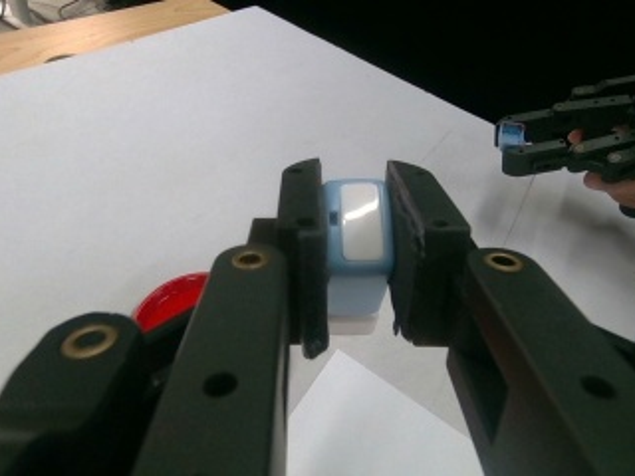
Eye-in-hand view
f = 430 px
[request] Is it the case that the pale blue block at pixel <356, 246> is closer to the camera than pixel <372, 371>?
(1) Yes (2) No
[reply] 1
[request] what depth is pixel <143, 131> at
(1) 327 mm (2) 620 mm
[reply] 1
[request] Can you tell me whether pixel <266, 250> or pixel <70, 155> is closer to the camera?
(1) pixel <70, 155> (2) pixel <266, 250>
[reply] 2
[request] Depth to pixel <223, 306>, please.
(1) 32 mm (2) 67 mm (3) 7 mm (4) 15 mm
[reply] 2
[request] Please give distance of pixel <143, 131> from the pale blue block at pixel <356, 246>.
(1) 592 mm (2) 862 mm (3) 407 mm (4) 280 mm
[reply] 4
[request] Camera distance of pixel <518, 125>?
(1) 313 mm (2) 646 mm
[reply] 1
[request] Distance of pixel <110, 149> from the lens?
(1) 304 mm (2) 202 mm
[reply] 1
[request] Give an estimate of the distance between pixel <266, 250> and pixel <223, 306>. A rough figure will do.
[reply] 18 mm
